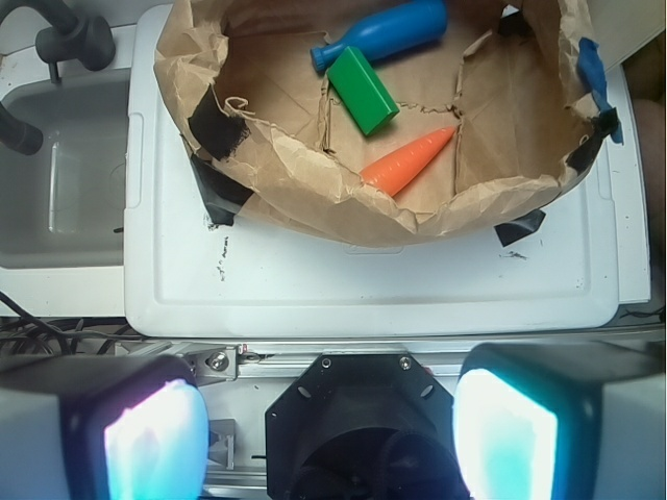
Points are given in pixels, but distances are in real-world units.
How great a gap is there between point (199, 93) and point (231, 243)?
0.135 meters

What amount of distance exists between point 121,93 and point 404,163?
280 mm

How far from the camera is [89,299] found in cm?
29.8

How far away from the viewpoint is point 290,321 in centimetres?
27.5

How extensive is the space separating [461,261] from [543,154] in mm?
105

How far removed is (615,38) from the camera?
0.226 m

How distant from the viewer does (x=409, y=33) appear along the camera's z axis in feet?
0.840

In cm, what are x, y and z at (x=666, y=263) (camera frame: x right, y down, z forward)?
(30.7, 0.7, 26.9)

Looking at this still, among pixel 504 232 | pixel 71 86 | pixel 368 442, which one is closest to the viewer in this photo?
pixel 368 442

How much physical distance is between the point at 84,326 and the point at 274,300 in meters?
0.179

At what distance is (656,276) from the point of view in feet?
0.882

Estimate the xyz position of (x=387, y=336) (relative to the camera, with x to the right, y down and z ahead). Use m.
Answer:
(0.056, 0.065, 0.273)

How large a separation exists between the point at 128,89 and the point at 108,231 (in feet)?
0.484

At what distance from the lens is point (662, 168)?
0.272 metres

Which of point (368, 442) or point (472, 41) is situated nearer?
point (368, 442)

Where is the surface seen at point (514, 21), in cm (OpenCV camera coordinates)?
(15.9, -18.9, 25.7)

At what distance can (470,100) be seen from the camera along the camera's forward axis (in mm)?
272

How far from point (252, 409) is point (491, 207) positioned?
23.2cm

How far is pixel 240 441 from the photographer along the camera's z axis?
0.276 metres

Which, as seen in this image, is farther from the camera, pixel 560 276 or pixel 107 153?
pixel 107 153

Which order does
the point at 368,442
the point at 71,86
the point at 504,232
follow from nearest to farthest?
1. the point at 368,442
2. the point at 504,232
3. the point at 71,86

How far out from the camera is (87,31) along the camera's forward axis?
275 mm

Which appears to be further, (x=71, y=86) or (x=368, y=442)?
(x=71, y=86)
